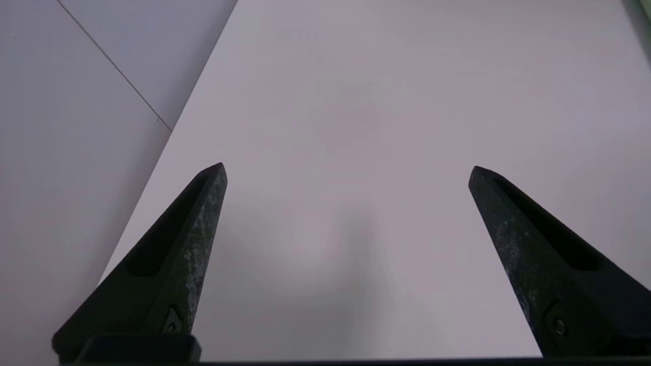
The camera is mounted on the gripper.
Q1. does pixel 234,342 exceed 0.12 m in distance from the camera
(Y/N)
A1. Y

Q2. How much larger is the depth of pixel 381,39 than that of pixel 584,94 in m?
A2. Around 0.075 m deeper.

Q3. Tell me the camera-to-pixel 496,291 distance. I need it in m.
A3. About 0.200 m from the camera.

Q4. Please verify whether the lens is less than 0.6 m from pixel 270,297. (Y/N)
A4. Y

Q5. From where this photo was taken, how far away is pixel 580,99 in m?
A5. Depth: 0.260 m.

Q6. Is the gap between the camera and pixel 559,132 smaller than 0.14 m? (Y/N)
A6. N

